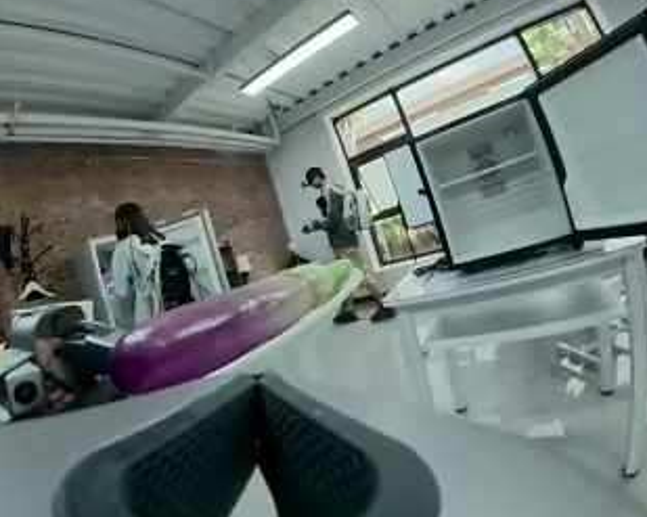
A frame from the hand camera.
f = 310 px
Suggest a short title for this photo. Gripper's view of a busy workroom
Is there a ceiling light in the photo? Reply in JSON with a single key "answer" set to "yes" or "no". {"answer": "yes"}
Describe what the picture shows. Seen from above a dark two-fingered gripper, a room with a brick wall and large windows holds a purple and green vegetable-like object, a small open fridge on a white table, and two people wearing backpacks.
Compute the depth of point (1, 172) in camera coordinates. 1.64 meters
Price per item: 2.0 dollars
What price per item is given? 2.0 dollars
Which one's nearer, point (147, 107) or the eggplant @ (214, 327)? the eggplant @ (214, 327)
